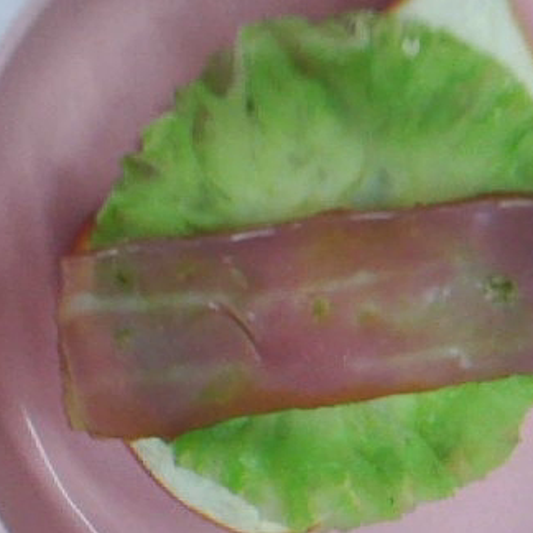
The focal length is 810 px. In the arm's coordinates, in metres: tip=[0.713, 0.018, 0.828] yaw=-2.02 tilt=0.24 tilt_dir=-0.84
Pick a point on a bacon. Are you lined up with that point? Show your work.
Bacon: pixel (333, 306)
Where the gripper would land: (220, 369)
Offset right in the picture: about 0.025 m
Offset up in the picture: about 0.015 m
Picture right, in the arm's axes = (cos(yaw), sin(yaw)) = (cos(-2.02), sin(-2.02)) = (-0.434, -0.901)
Picture up, in the arm's axes = (-sin(yaw), cos(yaw)) = (0.901, -0.434)
Move = offset right * picture right + offset up * picture up = 0.025 * (-0.434, -0.901) + 0.015 * (0.901, -0.434) = (0.003, -0.029) m
New position = tip + move = (0.713, 0.018) + (0.003, -0.029) = (0.716, -0.011) m
Distance to move = sqrt(0.003^2 + (-0.029)^2) = 0.029 m
Lined up (within 0.02 m)? 0.029 >= 0.02, so no
